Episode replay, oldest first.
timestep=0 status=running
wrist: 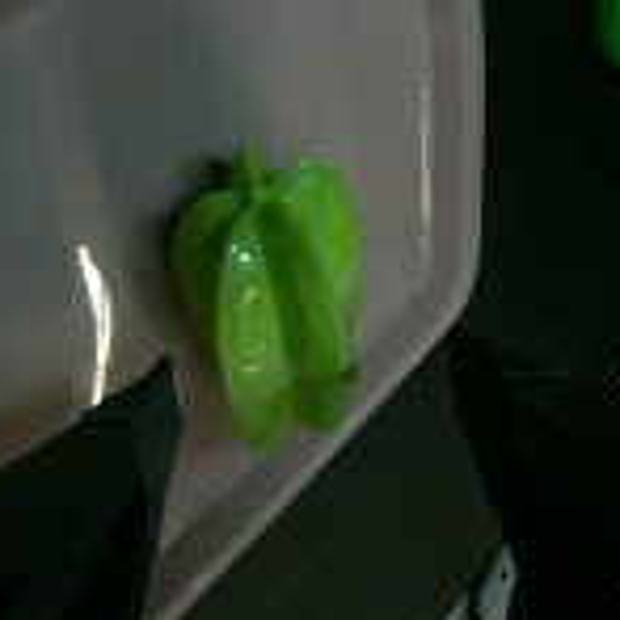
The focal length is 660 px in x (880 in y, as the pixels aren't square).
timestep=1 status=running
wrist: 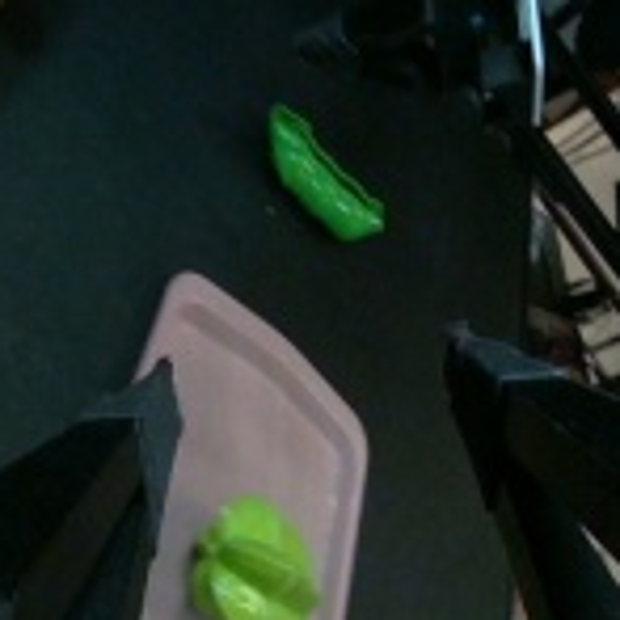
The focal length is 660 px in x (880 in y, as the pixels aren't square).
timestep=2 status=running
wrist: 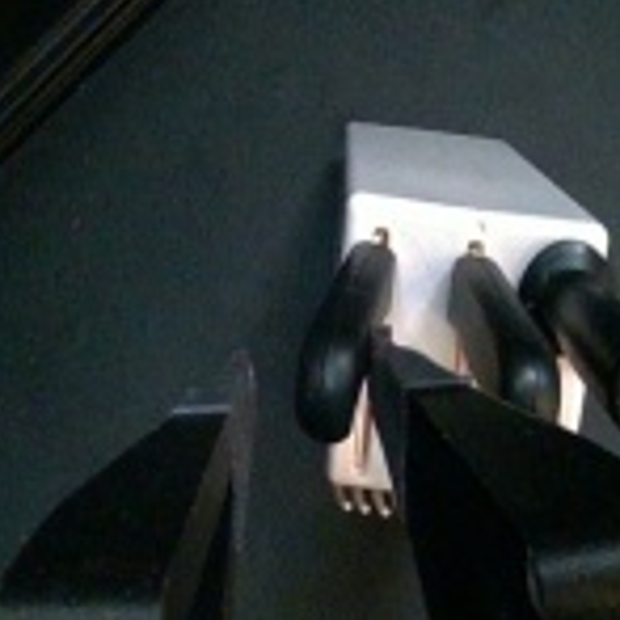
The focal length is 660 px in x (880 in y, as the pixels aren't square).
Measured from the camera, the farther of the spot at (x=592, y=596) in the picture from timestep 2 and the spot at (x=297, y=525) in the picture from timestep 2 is the spot at (x=297, y=525) in the picture from timestep 2.
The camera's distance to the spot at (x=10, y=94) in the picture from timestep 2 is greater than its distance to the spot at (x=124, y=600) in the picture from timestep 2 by 27 centimeters.
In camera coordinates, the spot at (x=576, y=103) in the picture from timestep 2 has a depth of 33 centimeters.
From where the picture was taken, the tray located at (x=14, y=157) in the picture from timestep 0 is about 15 centimeters away.
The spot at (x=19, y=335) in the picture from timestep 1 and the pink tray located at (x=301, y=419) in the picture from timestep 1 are 16 centimeters apart.
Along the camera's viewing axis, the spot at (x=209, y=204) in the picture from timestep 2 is 33 centimeters out.
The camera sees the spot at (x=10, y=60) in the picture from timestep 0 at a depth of 14 centimeters.
